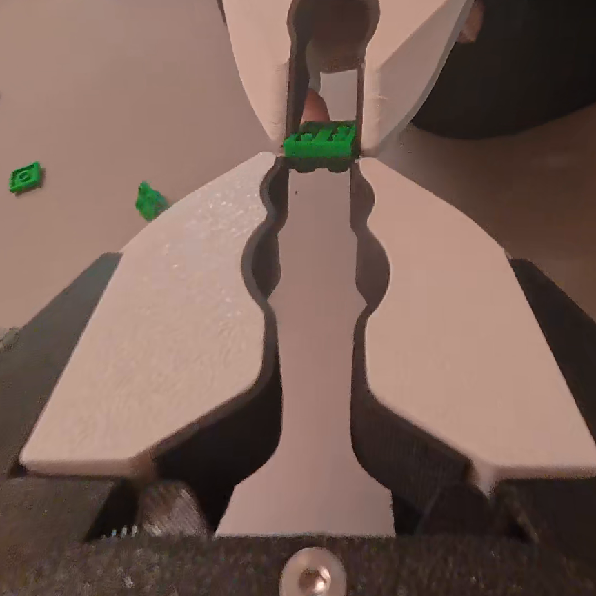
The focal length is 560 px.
**Question:** Which is closer to where the photo was taken from, the spot at x=410, y=244 or the small green brick near x=319, y=141? Reply in plain English.
**Answer:** The spot at x=410, y=244, by the look of it.

**Question:** Along the viewing direction, how far away is the spot at x=399, y=124? Reply in plain English.
**Answer:** 13.1 centimetres from the camera.

**Question:** From the camera, how far is the spot at x=519, y=103? Reply in plain English.
**Answer:** About 23.6 centimetres.

**Question:** Which object lies further away from the lens, the spot at x=8, y=487 or the spot at x=143, y=265? Reply in plain English.
**Answer:** The spot at x=143, y=265 is the farther one.

**Question:** Guess how far the spot at x=530, y=425 is from the lens. Reply in plain English.
**Answer:** Looks like 7.0 centimetres.

